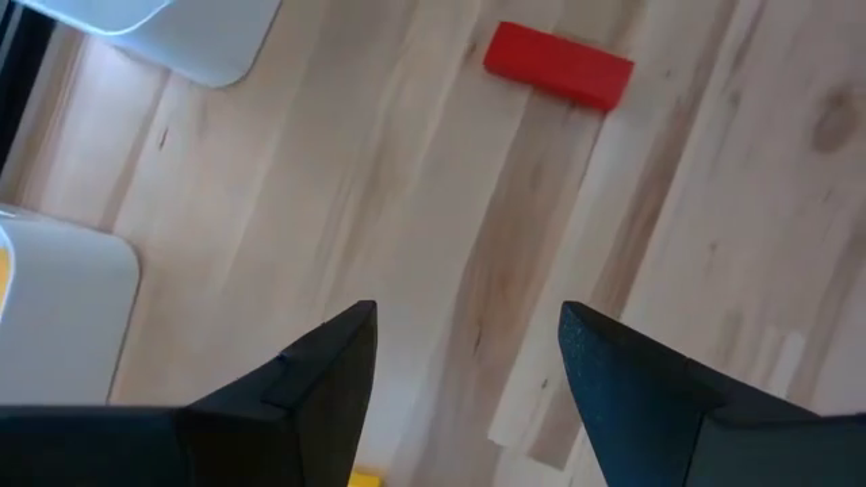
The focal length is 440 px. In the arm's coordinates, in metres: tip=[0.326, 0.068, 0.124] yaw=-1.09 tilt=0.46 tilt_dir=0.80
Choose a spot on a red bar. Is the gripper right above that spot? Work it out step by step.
Red bar: pixel (539, 60)
Going straight down, the gripper lands at: (493, 302)
Gap right in the image ≈ 0.028 m
Gap up in the image ≈ 0.130 m
Image right, in the arm's axes = (cos(yaw), sin(yaw)) = (cos(-1.09), sin(-1.09)) = (0.462, -0.887)
Image up, in the arm's axes = (-sin(yaw), cos(yaw)) = (0.887, 0.462)
Move = gap right × image right + gap up × image up = 0.028 × (0.462, -0.887) + 0.130 × (0.887, 0.462) = (0.128, 0.035) m
New position = tip + move = (0.326, 0.068) + (0.128, 0.035) = (0.454, 0.103) m
Length of the move = √(0.128² + 0.035²) = 0.133 m
Lined up (within 0.02 m)? 0.133 ≥ 0.02, so no
